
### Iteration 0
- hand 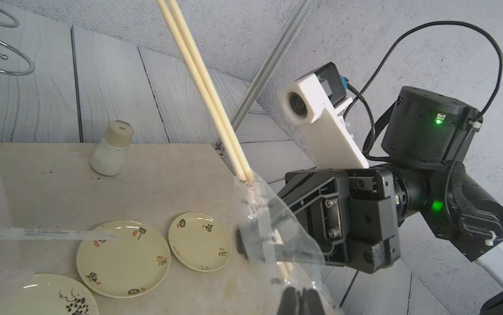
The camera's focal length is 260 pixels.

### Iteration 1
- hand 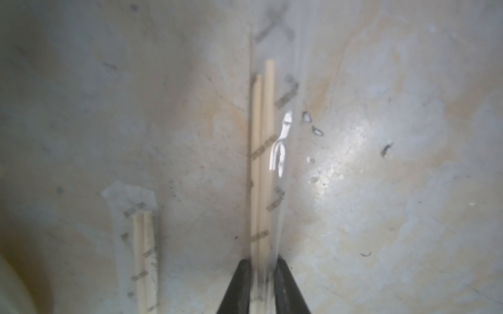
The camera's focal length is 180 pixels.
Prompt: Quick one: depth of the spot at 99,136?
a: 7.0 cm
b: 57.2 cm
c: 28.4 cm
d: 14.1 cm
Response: a

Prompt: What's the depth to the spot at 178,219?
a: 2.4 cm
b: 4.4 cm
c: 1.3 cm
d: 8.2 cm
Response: d

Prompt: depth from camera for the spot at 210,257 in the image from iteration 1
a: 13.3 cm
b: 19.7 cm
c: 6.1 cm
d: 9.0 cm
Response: d

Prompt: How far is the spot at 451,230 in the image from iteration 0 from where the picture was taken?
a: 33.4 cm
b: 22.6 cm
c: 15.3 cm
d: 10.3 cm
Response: b

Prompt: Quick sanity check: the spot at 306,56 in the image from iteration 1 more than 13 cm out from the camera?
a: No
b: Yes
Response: a

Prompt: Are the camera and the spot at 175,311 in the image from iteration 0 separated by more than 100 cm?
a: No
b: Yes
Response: a

